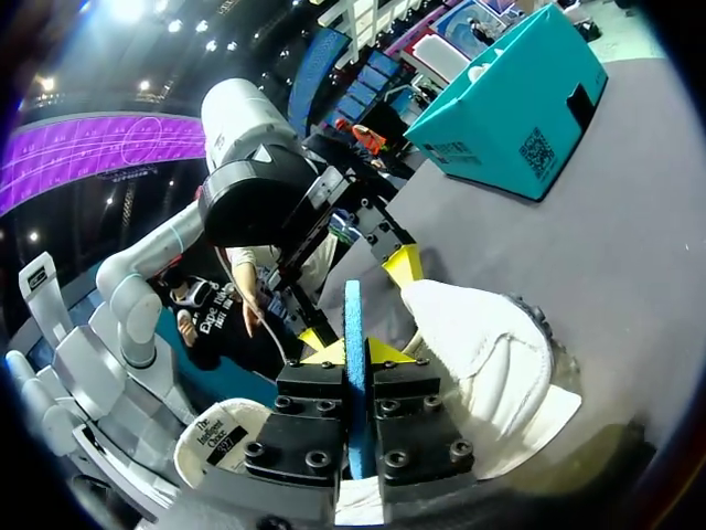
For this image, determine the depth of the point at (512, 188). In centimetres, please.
about 23.7 centimetres
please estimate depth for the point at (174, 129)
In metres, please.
about 3.630 metres
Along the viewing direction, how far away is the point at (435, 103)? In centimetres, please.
about 45.7 centimetres
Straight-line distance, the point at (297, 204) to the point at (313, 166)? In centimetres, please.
about 5.0 centimetres
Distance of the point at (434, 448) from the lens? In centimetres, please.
about 4.5 centimetres
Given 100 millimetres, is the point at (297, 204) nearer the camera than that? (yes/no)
no
